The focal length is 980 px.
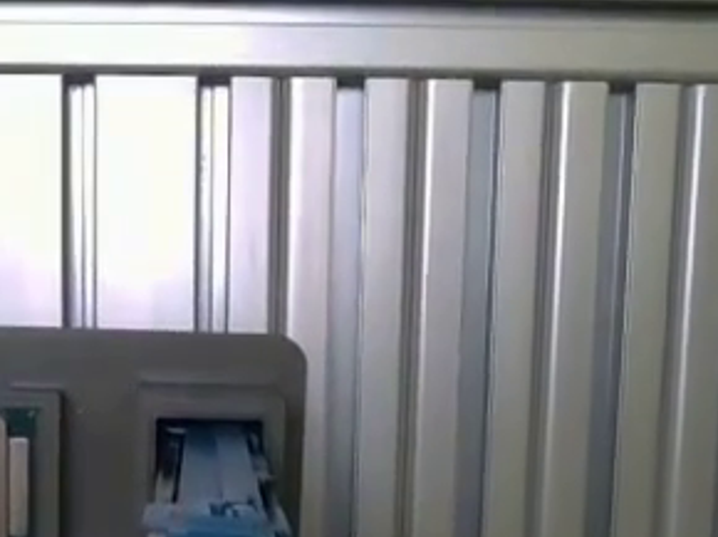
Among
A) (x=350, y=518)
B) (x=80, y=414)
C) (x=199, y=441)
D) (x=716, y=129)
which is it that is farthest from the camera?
(x=716, y=129)

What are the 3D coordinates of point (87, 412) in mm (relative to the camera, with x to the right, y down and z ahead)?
(-77, 41, 271)

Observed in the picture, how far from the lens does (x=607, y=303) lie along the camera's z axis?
0.309 meters

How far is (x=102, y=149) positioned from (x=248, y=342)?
0.070 metres

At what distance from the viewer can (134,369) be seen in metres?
0.274

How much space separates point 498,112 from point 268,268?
0.266ft

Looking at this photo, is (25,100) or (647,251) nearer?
(25,100)

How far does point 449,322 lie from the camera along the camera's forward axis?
0.299 meters

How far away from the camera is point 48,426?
26.1 cm

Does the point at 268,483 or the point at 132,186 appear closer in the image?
the point at 268,483

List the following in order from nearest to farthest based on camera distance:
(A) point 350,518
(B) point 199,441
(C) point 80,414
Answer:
(B) point 199,441, (C) point 80,414, (A) point 350,518

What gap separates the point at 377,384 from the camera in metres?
0.295

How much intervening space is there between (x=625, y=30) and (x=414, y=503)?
15.1 centimetres

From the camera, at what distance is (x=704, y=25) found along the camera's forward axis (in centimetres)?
31.4

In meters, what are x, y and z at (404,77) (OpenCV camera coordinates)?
(0.012, -0.055, 0.298)

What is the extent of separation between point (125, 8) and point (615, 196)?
15.4cm

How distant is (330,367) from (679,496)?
0.374ft

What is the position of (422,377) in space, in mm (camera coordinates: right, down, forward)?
(18, 33, 297)

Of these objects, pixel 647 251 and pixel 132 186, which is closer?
pixel 132 186

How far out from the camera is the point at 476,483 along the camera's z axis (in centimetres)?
30.2

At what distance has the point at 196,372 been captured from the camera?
10.92 inches

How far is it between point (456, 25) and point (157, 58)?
0.286 feet

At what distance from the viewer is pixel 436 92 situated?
29.9 centimetres
